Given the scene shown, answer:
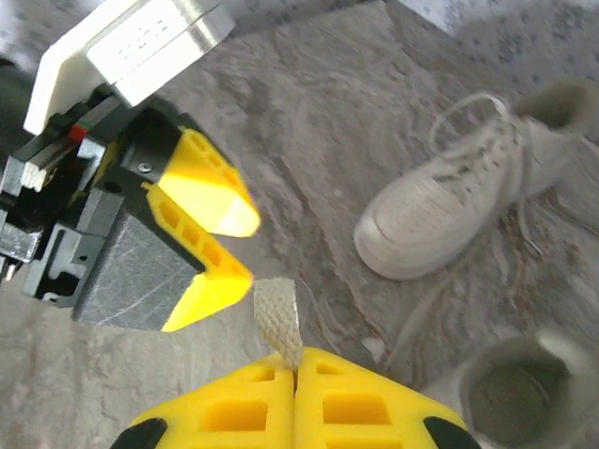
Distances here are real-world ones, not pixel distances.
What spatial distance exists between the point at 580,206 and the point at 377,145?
0.781ft

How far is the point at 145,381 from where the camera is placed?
34.1 cm

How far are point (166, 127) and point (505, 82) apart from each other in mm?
581

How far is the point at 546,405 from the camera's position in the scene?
31.3 centimetres

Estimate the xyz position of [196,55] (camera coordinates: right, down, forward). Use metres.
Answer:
(-0.033, -0.055, 0.134)

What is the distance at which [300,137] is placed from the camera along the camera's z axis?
1.725 feet

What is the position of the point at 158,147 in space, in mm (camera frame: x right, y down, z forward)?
(-69, -38, 201)

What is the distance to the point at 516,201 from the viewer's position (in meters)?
0.454

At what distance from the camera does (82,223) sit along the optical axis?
0.465ft

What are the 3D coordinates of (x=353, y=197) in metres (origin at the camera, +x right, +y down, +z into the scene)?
(0.061, -0.030, 0.468)

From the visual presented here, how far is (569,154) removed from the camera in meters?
0.443

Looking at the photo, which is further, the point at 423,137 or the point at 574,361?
the point at 423,137

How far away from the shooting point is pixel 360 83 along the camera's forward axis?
600 mm

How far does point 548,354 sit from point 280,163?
0.330 m

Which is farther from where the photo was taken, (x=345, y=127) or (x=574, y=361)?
(x=345, y=127)

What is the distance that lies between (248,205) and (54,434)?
252 mm

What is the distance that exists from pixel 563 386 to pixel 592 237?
9.66 inches

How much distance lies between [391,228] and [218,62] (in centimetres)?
40.4

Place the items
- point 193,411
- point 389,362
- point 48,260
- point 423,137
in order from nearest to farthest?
point 193,411
point 48,260
point 389,362
point 423,137

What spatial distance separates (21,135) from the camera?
0.149m

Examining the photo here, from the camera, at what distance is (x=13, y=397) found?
0.329 meters

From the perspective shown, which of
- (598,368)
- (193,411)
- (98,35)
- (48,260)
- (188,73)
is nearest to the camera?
(193,411)
